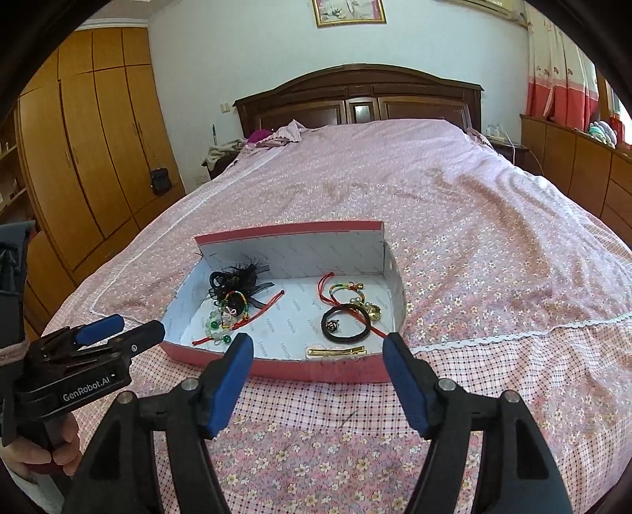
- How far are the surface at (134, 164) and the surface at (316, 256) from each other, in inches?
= 87.3
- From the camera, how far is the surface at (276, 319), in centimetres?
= 29.1
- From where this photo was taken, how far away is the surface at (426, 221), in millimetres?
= 415
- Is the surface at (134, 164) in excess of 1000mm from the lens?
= Yes.
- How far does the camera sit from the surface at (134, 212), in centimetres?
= 163.1
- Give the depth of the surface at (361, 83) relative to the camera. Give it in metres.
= 1.419
